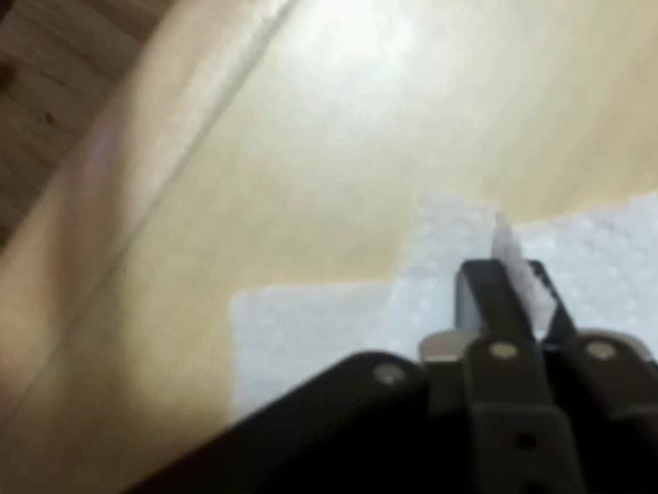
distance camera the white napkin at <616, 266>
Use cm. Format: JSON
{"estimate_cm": 17.7}
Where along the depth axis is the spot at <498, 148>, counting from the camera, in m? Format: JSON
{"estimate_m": 0.181}
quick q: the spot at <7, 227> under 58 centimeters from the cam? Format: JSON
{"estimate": false}
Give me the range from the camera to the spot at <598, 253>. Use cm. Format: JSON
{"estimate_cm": 17.7}
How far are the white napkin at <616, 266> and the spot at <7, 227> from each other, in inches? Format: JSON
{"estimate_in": 35.7}
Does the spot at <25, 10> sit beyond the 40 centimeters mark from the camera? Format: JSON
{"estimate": true}
